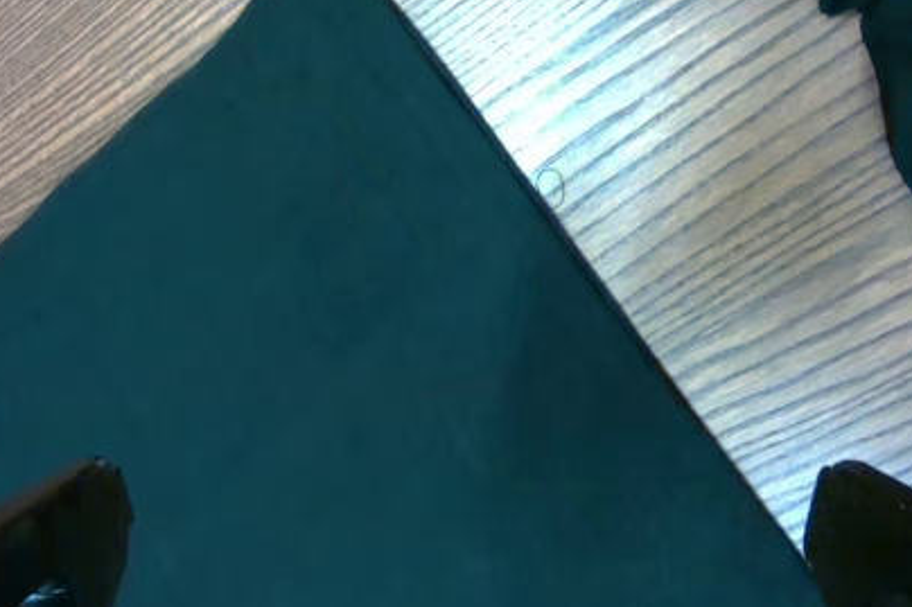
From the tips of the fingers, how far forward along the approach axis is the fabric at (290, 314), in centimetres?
Around 19.3cm.

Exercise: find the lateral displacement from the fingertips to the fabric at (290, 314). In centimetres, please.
Left: 7.6cm.

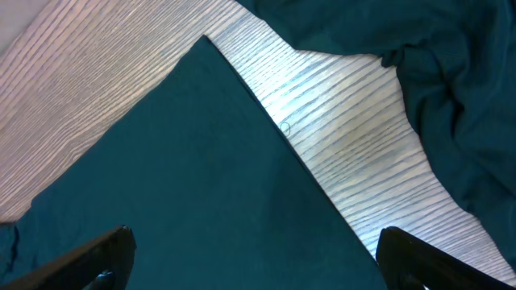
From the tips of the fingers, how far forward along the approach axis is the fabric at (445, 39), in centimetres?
Around 16.5cm.

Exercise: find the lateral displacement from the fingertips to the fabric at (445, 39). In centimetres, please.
Right: 15.9cm.

